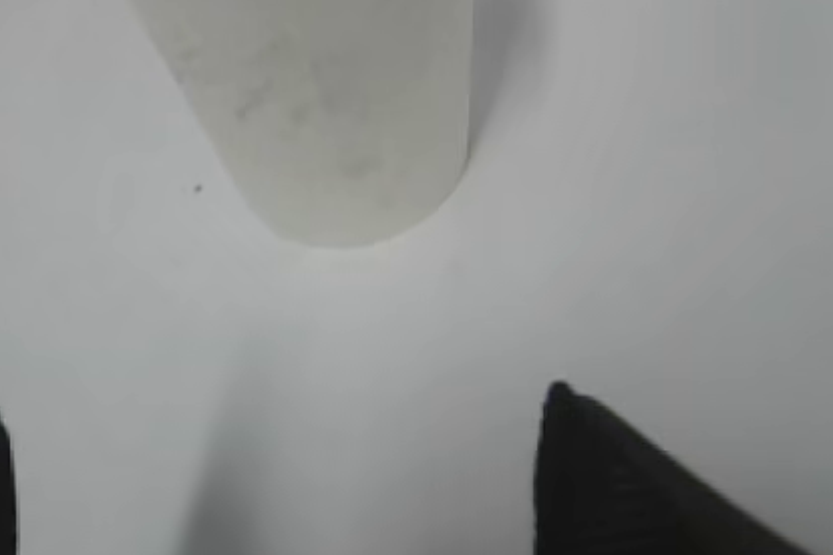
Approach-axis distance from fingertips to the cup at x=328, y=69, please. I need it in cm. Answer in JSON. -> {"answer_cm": 5.8}
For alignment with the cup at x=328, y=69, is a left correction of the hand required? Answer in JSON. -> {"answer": false}
